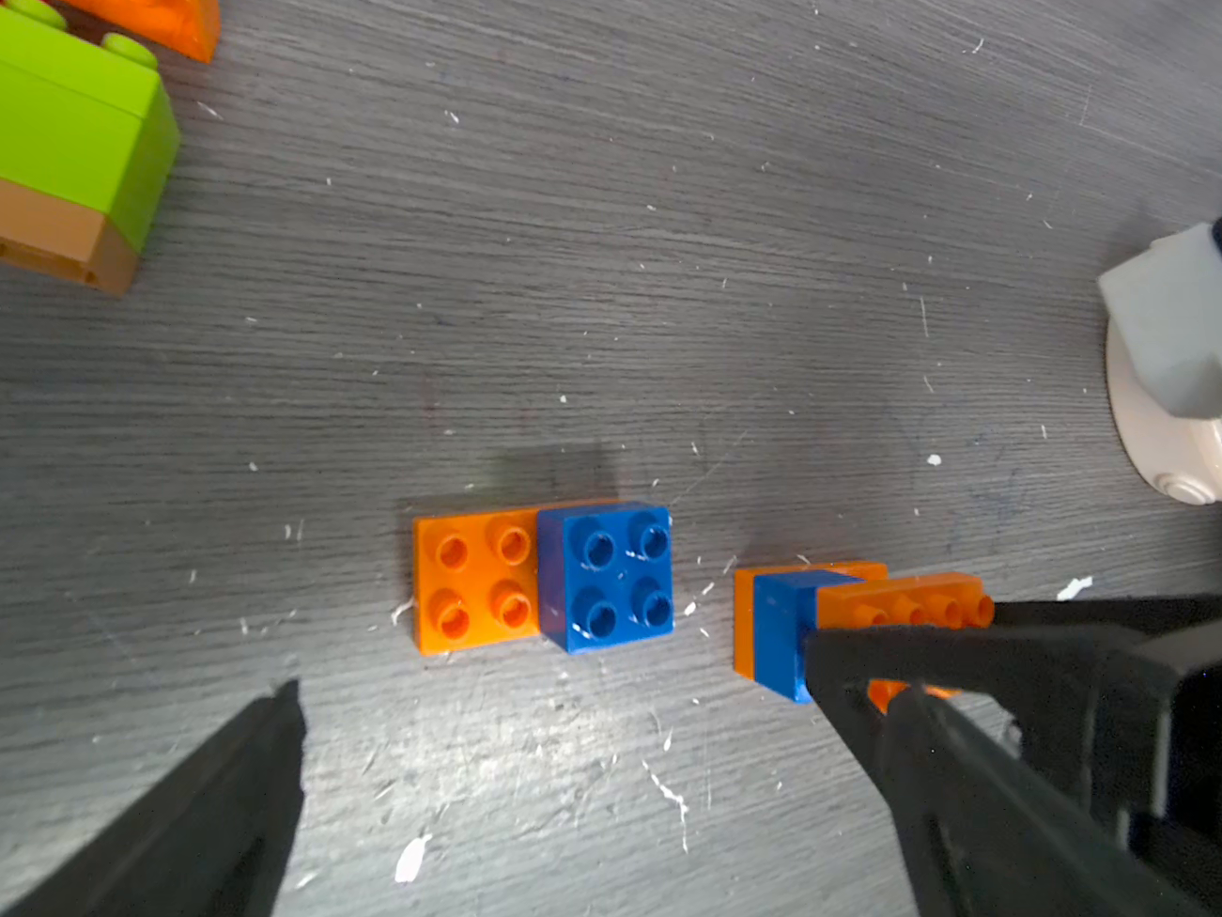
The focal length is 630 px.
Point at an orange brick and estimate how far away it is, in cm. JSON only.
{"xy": [476, 553], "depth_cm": 16.5}
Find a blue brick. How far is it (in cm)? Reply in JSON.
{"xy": [601, 546], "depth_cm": 16.0}
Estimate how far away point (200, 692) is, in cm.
14.5
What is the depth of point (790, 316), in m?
0.236
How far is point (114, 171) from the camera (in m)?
0.120
